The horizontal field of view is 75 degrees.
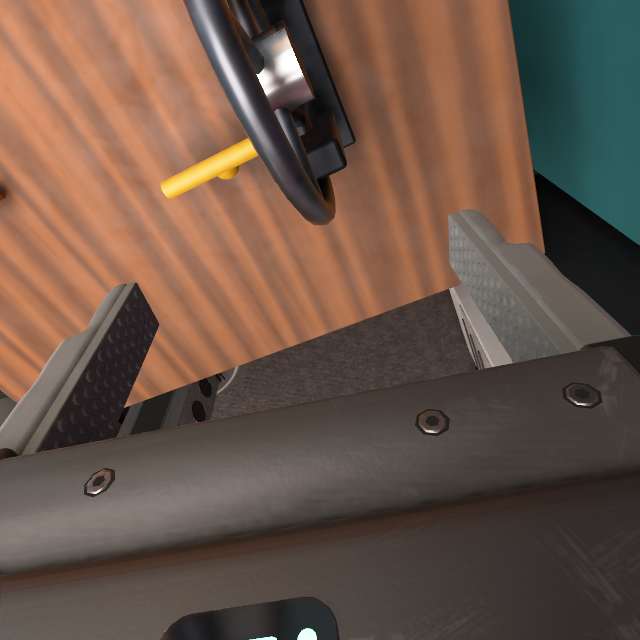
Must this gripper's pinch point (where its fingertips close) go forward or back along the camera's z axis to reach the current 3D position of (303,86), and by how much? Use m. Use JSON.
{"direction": "forward", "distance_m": 0.086}

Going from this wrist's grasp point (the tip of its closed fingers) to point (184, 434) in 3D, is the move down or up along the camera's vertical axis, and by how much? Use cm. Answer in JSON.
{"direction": "down", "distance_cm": 3.6}

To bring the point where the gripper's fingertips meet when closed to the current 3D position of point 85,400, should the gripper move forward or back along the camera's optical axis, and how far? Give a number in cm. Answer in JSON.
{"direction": "back", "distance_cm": 4.2}

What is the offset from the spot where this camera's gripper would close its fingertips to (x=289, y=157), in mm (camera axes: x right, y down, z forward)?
(-5, -59, 44)

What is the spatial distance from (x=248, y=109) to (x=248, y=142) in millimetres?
171

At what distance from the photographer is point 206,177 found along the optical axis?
0.35 metres

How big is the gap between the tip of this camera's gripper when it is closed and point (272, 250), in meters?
0.30

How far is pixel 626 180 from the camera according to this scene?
40.6 centimetres

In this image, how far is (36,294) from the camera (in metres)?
0.47

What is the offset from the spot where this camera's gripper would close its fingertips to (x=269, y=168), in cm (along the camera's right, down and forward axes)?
(-1.5, -5.5, 4.7)

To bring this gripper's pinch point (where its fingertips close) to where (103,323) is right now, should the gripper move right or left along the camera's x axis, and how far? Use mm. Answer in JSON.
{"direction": "left", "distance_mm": 58}

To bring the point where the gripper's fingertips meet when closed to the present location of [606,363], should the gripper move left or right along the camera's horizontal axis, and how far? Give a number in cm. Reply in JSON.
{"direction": "right", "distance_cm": 5.1}

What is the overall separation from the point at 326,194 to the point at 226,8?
0.14 metres

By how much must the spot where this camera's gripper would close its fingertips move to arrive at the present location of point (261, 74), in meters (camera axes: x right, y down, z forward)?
(-0.023, -0.119, 0.080)

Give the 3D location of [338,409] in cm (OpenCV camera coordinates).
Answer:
(0.3, 1.4, 6.5)

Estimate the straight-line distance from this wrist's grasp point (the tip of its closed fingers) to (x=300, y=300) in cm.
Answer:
33.5

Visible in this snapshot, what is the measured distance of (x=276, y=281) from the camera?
470mm

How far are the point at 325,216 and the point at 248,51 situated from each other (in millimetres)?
91

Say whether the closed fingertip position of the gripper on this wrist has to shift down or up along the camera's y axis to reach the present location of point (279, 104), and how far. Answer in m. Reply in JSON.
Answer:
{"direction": "up", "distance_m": 0.108}

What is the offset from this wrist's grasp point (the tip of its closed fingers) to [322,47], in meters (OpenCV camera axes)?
(0.011, -0.203, 0.187)
